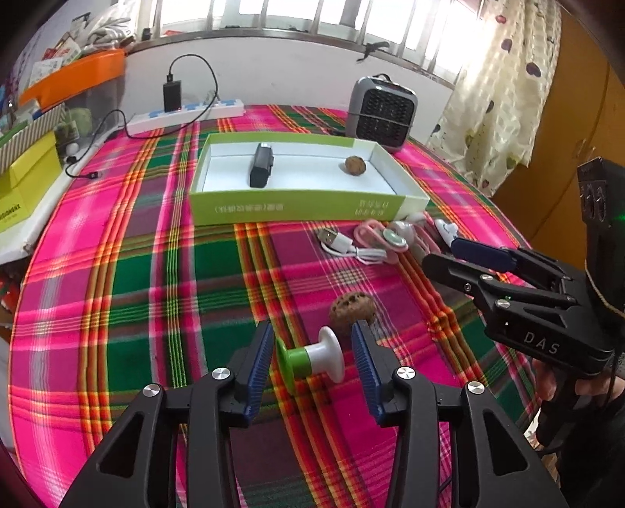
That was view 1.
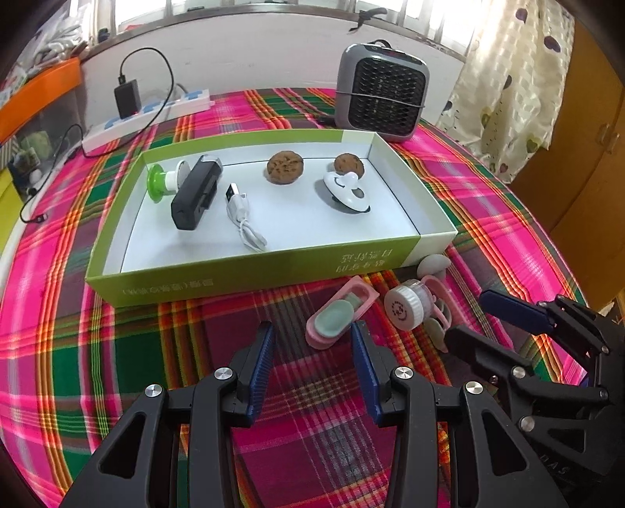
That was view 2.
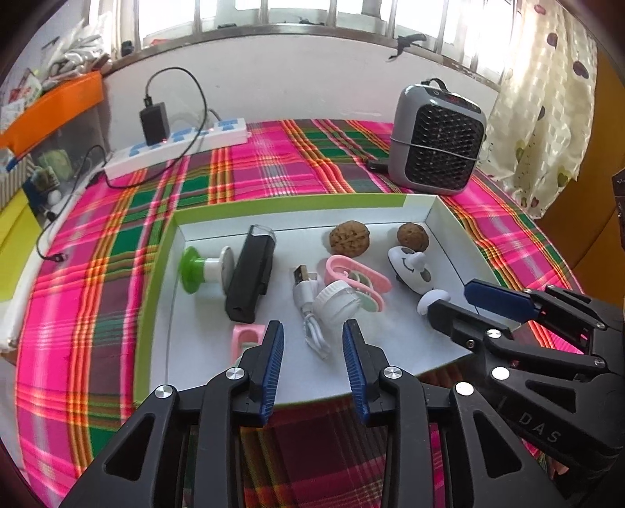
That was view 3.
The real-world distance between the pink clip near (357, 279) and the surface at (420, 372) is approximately 7.6 centimetres.
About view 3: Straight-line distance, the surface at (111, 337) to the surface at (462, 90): 82.6 centimetres.
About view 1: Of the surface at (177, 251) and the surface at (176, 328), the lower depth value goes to the surface at (176, 328).
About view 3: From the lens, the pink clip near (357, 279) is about 16.2 centimetres away.
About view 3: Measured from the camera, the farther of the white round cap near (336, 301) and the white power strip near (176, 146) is the white power strip.
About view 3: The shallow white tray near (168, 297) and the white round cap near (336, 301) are 11.5 centimetres apart.
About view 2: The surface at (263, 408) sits 10.6 centimetres from the camera.
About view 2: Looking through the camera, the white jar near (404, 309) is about 12.5 centimetres away.
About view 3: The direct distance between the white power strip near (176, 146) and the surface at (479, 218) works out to 44.4 centimetres.
